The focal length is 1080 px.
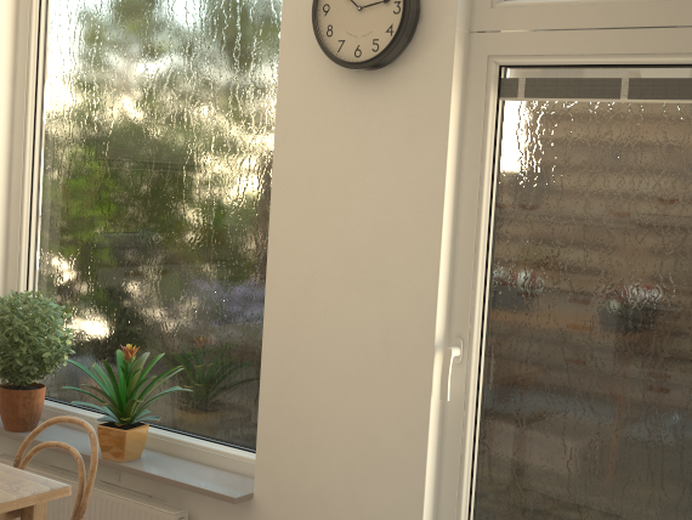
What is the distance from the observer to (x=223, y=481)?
3782 millimetres

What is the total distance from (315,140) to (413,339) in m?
0.73

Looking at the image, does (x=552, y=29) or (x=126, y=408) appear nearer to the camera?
(x=552, y=29)

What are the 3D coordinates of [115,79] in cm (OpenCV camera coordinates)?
(-91, -71, 428)

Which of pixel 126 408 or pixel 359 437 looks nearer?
pixel 359 437

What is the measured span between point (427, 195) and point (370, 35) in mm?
514

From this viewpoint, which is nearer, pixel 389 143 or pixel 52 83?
pixel 389 143

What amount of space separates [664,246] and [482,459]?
87 centimetres

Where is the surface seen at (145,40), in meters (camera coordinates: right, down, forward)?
(-0.78, -0.85, 4.18)

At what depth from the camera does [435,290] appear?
3.23m

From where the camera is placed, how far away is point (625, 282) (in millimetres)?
2992

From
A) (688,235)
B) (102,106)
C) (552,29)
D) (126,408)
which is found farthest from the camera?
(102,106)

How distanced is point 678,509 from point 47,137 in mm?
2935

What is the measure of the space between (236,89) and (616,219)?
1.55 metres

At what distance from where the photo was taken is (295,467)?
356cm

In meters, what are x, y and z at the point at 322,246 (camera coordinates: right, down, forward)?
(-0.08, -0.05, 3.47)

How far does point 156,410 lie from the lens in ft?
13.7

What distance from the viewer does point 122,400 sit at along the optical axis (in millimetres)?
3967

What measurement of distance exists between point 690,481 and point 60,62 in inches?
118

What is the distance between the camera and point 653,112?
2.93 meters

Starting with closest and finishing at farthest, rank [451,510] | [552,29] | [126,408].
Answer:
1. [552,29]
2. [451,510]
3. [126,408]

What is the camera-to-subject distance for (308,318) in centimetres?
351

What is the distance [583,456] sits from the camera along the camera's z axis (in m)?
3.08
